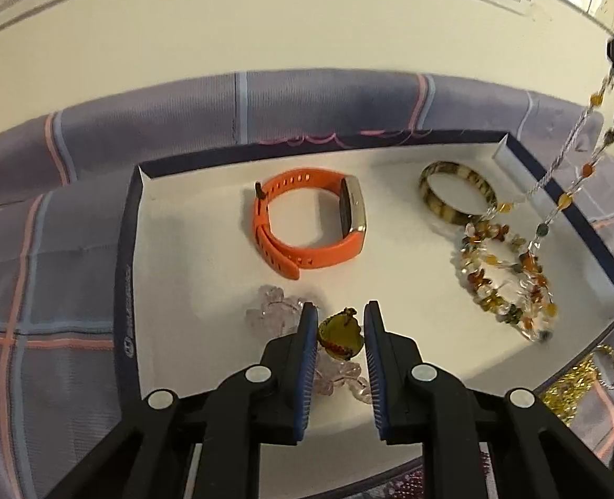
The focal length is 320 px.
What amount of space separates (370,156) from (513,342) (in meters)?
0.154

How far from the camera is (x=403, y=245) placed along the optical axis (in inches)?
7.33

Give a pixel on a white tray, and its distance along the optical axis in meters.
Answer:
(189, 228), 0.180 meters

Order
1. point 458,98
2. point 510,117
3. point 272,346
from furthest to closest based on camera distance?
1. point 510,117
2. point 458,98
3. point 272,346

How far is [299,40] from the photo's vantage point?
8.82 inches

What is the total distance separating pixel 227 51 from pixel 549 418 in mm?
285

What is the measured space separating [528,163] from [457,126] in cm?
9.9

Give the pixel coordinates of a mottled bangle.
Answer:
(457, 199)

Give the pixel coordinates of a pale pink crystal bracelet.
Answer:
[273, 312]

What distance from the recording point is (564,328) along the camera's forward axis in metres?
0.154

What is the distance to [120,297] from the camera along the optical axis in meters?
0.126

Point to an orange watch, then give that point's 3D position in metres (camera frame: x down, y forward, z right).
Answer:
(307, 223), at (-0.015, 0.189, 0.000)

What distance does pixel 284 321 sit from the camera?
15.2 centimetres

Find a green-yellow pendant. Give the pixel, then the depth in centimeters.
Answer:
(340, 336), 12.8 centimeters

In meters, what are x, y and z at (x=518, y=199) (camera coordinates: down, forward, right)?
(-0.040, 0.224, 0.175)

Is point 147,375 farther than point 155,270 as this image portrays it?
No

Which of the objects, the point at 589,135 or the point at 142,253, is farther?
the point at 589,135

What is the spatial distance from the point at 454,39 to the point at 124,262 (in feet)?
1.086

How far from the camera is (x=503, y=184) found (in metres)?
0.233

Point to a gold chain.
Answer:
(570,388)

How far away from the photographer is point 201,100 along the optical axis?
0.736 feet

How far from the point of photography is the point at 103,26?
16.5 centimetres

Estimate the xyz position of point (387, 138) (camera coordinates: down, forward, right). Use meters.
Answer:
(-0.077, 0.212, 0.056)
